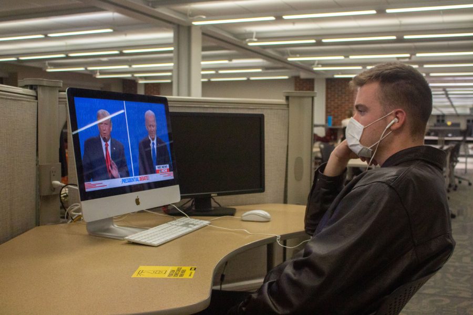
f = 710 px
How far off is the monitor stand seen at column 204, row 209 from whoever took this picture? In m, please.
About 2.558 m

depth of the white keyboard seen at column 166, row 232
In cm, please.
About 219.4 cm

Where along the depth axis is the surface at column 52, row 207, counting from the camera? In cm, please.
About 235.5 cm

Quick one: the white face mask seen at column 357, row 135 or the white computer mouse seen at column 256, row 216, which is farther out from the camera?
The white computer mouse

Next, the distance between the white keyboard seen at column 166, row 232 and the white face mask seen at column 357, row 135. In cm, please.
About 65.8 cm

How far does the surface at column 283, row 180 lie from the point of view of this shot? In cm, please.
About 289.3 cm

